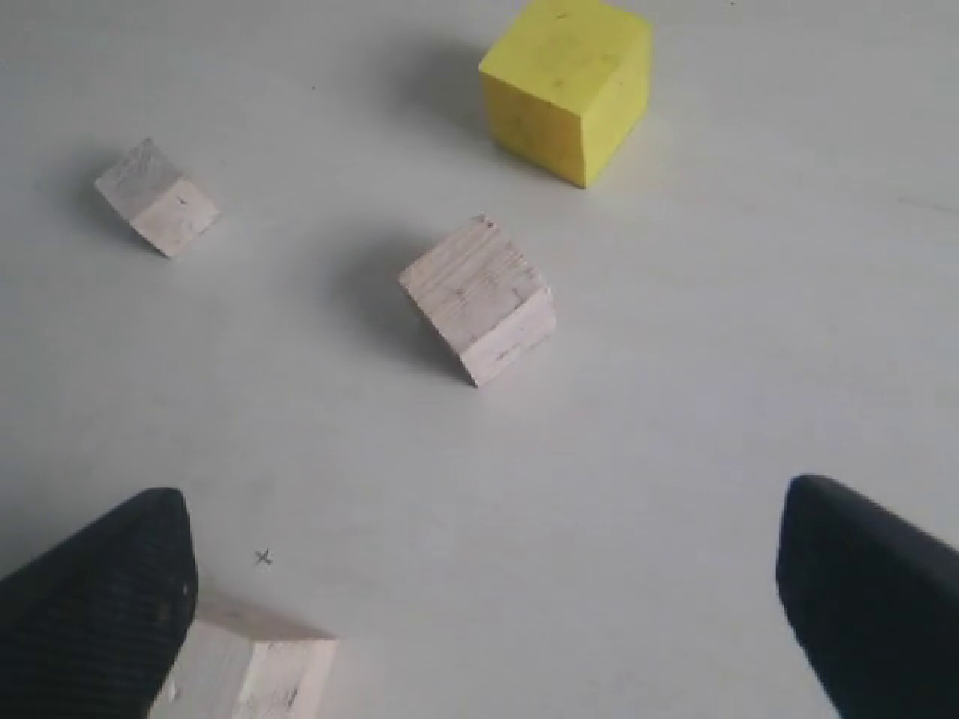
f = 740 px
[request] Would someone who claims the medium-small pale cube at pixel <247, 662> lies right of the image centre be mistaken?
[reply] yes
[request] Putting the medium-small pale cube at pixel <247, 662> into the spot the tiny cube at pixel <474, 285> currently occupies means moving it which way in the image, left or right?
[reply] right
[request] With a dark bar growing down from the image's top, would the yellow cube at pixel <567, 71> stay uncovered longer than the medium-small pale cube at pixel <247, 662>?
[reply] no
